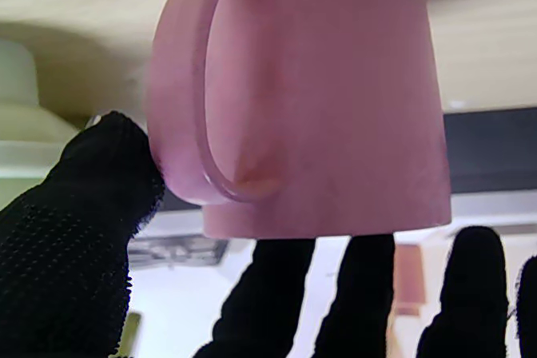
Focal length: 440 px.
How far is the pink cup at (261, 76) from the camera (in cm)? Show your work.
Actual span ≈ 7.2 cm
Edges: (149, 89), (433, 58)
Span in the image = √((433 - 149)² + (89 - 58)²) = 286 px
Depth = focal length · actual span / span in the image = 440 · 7.2 / 286 = 11.1 cm
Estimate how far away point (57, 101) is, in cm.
31.3
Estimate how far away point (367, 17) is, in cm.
10.5
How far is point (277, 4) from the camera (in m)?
0.103
